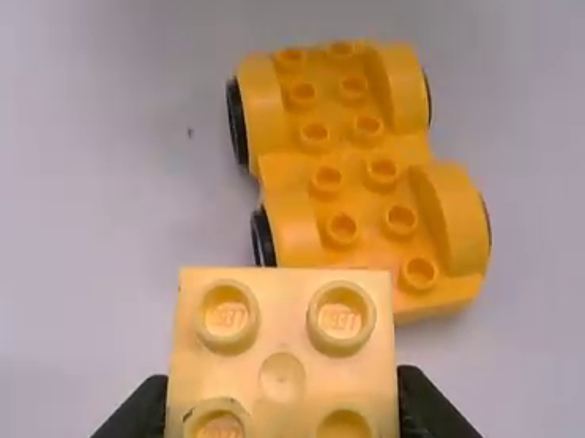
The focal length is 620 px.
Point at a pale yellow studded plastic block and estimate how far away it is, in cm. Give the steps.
Position in the image: (283, 421)
Endpoints: (167, 411), (396, 411)
Size in pixels = 396 - 167 = 229 px
Real size ≈ 3.1 cm
Depth = focal length · real size / size in pixels = 620 · 3.1 / 229 = 8.4 cm
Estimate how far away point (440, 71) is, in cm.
22.6
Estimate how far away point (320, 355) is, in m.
0.09
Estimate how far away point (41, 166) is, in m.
0.20
